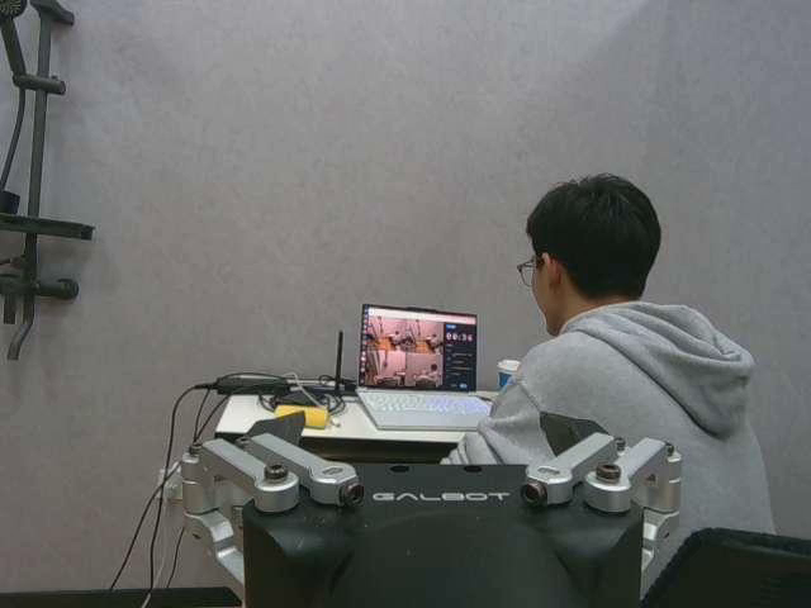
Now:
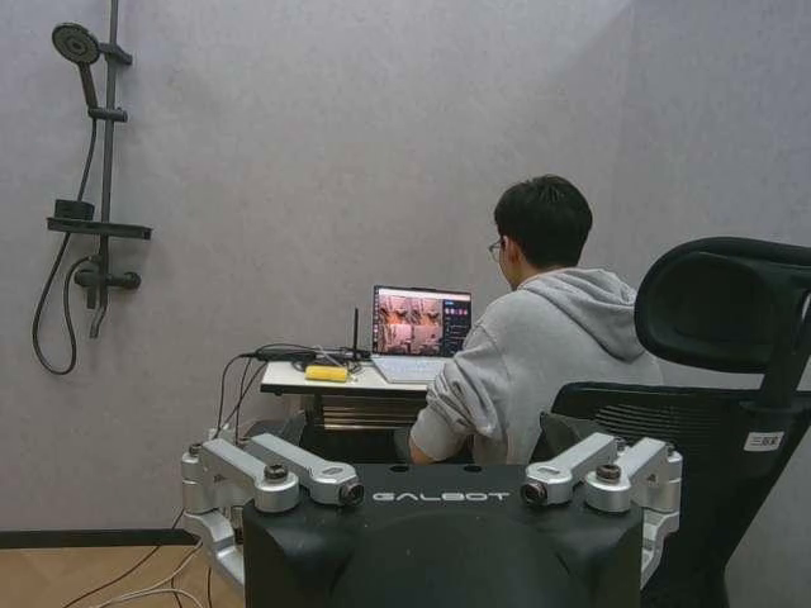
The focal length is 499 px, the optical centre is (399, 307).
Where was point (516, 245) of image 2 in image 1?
[560, 266]
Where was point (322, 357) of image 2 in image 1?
[297, 391]
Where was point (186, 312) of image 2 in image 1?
[135, 329]
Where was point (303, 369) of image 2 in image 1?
[272, 407]
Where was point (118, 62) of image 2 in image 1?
[56, 21]
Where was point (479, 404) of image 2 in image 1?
hidden
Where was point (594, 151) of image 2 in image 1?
[619, 154]
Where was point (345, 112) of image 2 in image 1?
[333, 96]
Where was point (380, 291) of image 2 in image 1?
[370, 311]
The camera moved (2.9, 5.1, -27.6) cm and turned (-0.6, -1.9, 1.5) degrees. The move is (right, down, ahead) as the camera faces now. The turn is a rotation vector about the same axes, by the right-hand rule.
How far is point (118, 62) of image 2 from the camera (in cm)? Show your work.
Same point in image 1: (56, 21)
Lens distortion: small
Corrected for the turn = (56, 21) rotated by (0.6, 1.9, -1.5) degrees = (71, 29)
Shift in x = 71 - 118 = -47 px
Pixels from centre = 71 - 399 = -328 px
Depth = (focal length * move right - pixels from centre * move ahead) / shift = (499 * 2.9 - (-328) * (-27.6)) / (-47) = (1447.1 - 9052.8) / (-47) = -7605.7 / (-47) = 161.8 cm
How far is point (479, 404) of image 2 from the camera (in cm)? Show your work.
Same point in image 1: hidden, so can't triangulate
Depth ~ 81.8 cm
